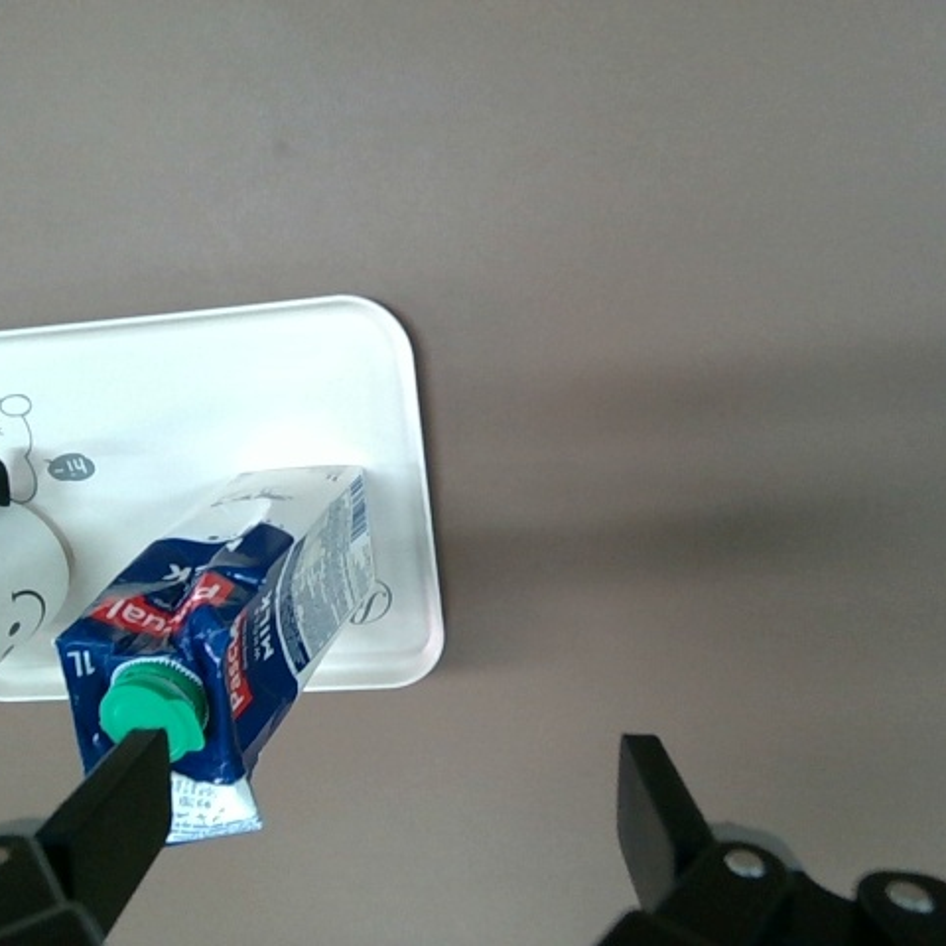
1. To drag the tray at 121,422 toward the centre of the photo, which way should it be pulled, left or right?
right
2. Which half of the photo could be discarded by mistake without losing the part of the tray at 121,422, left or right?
right
